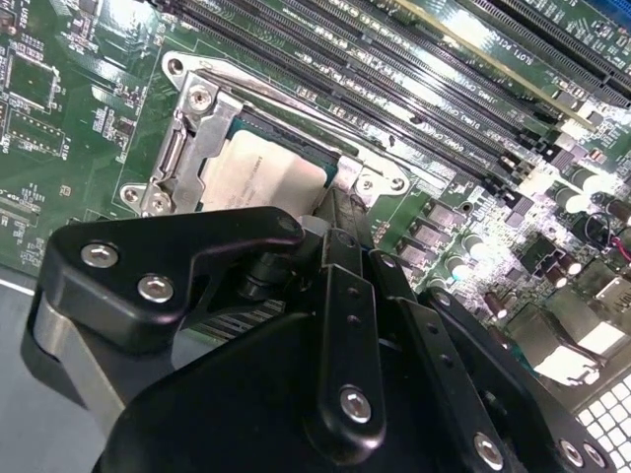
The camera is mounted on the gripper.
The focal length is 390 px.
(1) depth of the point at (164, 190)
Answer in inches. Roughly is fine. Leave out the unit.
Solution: 6
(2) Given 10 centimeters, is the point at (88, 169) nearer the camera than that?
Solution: No
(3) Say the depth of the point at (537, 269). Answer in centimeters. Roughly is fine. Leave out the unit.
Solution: 17
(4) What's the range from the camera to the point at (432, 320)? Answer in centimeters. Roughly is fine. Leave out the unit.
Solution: 10
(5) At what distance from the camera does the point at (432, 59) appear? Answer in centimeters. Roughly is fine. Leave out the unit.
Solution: 14
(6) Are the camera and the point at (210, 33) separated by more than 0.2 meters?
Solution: No
